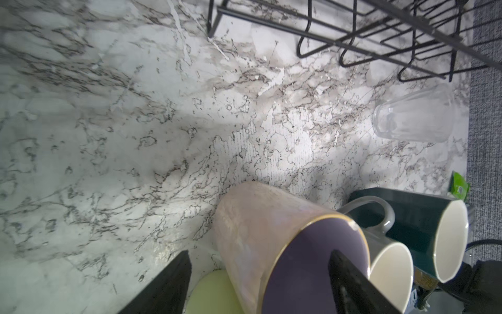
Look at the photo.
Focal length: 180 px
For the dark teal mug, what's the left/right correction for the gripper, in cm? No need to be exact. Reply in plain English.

18 cm right.

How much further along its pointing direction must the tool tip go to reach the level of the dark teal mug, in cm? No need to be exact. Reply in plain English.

Close to 7 cm.

